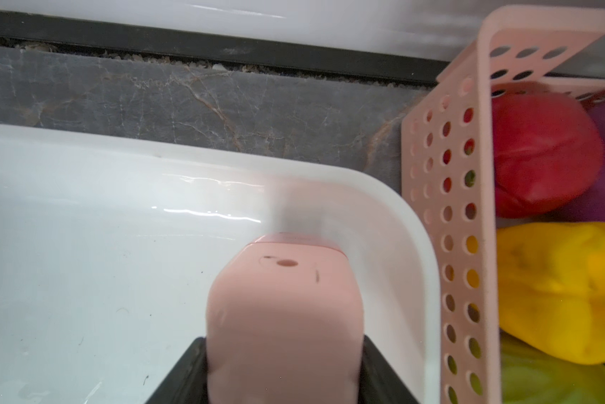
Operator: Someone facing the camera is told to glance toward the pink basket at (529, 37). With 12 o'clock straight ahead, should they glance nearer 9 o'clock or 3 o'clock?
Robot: 9 o'clock
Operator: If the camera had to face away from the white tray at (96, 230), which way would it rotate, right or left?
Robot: right
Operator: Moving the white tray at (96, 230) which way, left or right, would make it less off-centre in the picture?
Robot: right
